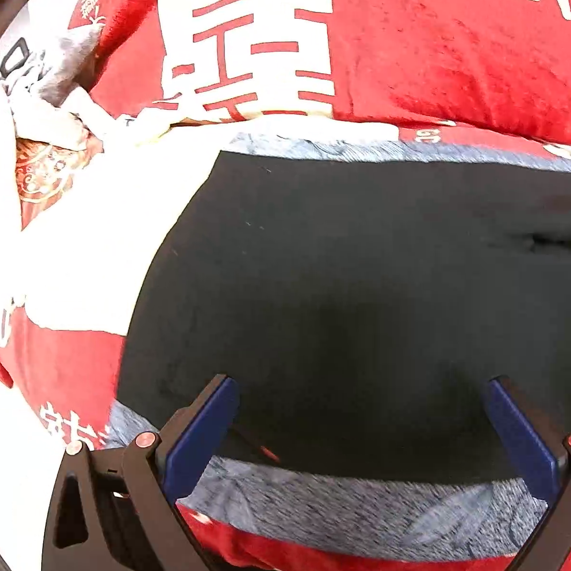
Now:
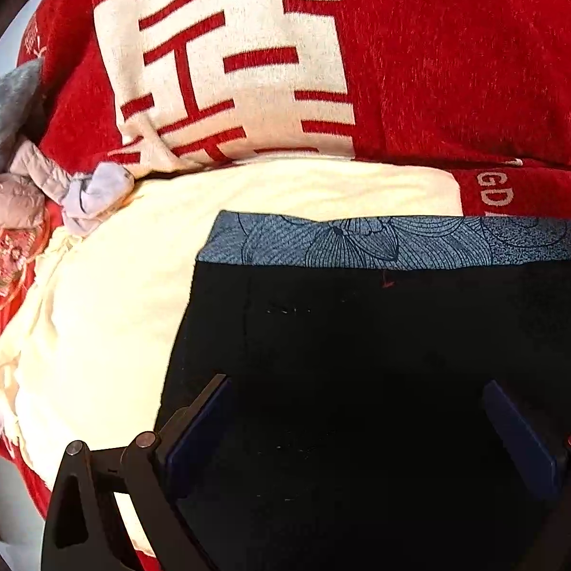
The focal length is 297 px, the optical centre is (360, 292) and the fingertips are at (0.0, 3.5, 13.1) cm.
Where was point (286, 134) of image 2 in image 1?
[287, 101]
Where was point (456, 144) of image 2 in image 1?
[402, 109]
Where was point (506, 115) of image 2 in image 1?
[437, 87]
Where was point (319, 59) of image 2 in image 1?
[314, 51]
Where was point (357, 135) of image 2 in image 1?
[335, 102]
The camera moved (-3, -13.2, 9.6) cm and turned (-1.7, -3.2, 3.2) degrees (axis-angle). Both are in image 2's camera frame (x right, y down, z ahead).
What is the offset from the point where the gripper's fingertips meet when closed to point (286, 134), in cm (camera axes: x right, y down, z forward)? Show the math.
In image 1: (287, 101)
Lens distortion: too large to triangulate
Estimated depth ≈ 27.7 cm
Right of the camera ≈ -7.8 cm
Down from the camera ≈ -16.8 cm
Offset = (right, down, depth) − fingertips = (-7.8, -16.8, 27.7) − (0.0, 3.5, 13.1) = (-7.8, -20.3, 14.6) cm
Between the fingers? no
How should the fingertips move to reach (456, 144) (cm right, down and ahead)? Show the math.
In image 1: (402, 109)
Lens distortion: too large to triangulate
Estimated depth ≈ 25.8 cm
Right of the camera ≈ 9.6 cm
Down from the camera ≈ -14.8 cm
Offset = (right, down, depth) − fingertips = (9.6, -14.8, 25.8) − (0.0, 3.5, 13.1) = (9.6, -18.3, 12.7) cm
Between the fingers? no
